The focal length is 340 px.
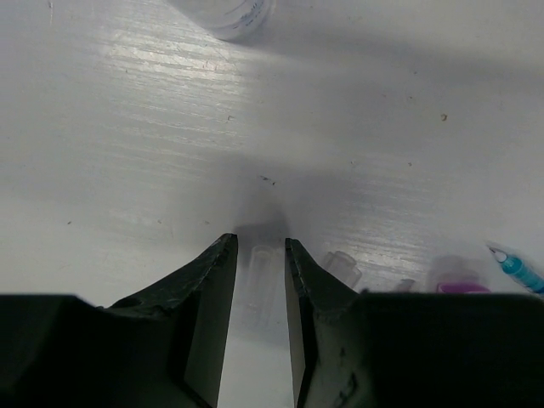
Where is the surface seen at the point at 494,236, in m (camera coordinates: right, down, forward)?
(0.104, 0.014, 0.155)

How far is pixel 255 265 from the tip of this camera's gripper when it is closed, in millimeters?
16

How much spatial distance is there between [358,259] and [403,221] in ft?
0.09

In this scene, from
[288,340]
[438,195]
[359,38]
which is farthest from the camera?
[288,340]

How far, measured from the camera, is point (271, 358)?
0.18m

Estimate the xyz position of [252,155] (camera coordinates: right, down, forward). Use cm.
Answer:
(-0.9, -2.2, 14.4)

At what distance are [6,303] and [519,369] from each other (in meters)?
0.05

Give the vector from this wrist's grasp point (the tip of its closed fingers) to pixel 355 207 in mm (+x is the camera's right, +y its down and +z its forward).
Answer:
(44, -16, 2)

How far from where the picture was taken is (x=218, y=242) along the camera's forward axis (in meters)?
0.14

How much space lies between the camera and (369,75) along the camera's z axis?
0.436 feet

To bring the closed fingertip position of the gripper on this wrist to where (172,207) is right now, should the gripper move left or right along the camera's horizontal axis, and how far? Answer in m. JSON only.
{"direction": "left", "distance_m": 0.039}

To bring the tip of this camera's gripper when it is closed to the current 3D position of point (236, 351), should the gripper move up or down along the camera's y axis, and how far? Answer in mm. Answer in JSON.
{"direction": "down", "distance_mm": 61}

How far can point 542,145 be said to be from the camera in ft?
0.46

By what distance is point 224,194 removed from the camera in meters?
0.15

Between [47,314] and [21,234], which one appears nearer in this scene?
[47,314]

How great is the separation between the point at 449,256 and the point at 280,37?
0.12 metres

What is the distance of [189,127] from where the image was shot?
14.0 cm

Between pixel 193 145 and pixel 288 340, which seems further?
pixel 288 340

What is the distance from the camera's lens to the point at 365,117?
0.14 metres

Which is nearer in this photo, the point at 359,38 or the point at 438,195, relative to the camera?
the point at 359,38

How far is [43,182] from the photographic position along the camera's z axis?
0.15m

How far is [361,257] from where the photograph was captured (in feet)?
0.52

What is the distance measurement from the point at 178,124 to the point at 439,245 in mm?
131

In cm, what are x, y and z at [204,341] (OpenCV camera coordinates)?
(-1.8, 3.6, 9.0)

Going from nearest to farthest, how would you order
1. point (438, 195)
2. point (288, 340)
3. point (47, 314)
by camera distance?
point (47, 314) < point (438, 195) < point (288, 340)

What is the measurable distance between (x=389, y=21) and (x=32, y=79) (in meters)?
0.14

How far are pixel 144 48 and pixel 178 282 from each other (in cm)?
9.5
